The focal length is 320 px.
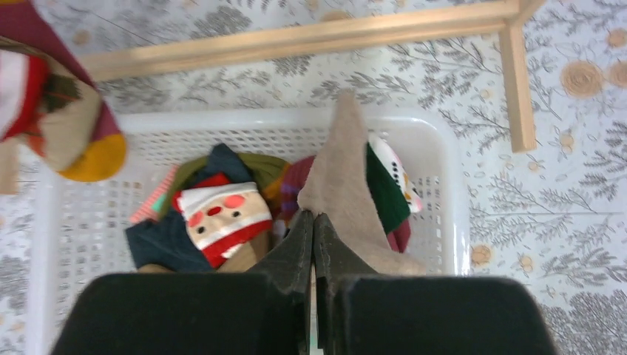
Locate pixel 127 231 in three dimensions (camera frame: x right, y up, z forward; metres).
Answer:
(-0.196, -0.053, 0.329)

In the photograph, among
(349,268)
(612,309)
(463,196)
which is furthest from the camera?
(612,309)

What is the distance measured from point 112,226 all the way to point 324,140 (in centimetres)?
23.4

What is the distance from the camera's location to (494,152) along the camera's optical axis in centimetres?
33.1

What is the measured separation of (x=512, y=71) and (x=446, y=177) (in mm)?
167

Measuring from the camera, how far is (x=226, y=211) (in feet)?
1.015

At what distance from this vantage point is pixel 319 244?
0.335ft

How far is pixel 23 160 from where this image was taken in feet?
1.293

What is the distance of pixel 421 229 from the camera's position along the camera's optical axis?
270 mm

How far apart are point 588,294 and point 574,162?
0.131 meters

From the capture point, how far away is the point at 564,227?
318mm

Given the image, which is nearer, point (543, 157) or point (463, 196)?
point (463, 196)

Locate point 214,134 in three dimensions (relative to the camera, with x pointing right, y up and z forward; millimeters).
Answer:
(-88, 40, 276)

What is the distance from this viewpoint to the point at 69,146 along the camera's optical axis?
24.6 centimetres

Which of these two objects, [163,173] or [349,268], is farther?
[163,173]

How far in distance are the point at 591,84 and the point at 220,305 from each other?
0.428 meters

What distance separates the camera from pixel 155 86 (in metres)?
0.380
